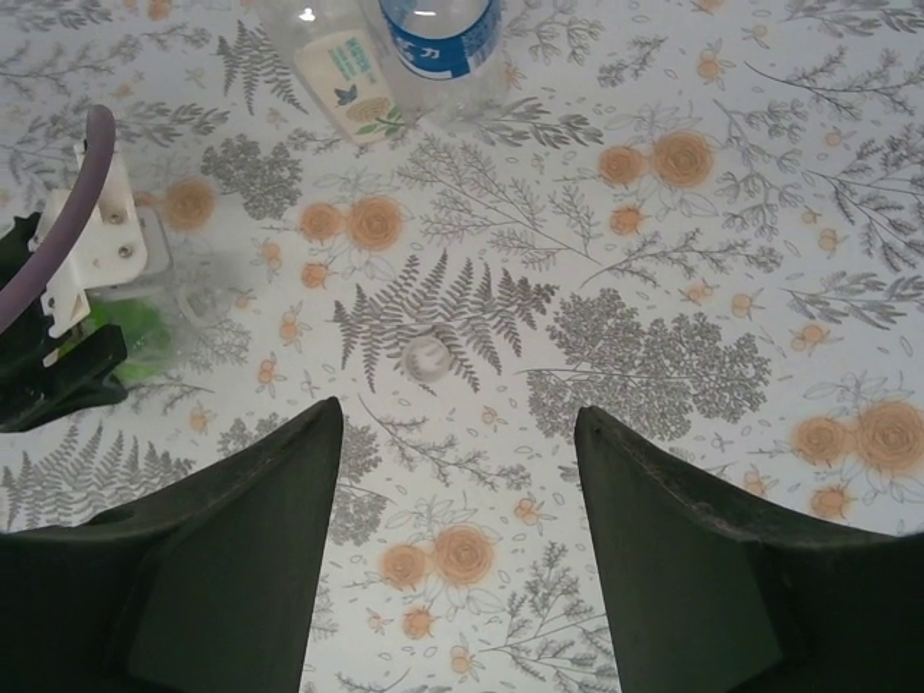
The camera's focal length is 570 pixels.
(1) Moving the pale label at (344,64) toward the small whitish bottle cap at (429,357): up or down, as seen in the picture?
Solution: Down
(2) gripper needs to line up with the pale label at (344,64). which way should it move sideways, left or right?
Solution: Left
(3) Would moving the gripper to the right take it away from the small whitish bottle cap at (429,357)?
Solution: Yes
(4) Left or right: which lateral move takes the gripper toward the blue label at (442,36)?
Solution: Left
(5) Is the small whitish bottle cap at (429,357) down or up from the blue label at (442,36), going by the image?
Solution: Down
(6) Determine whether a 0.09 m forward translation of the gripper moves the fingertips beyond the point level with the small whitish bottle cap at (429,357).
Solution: No
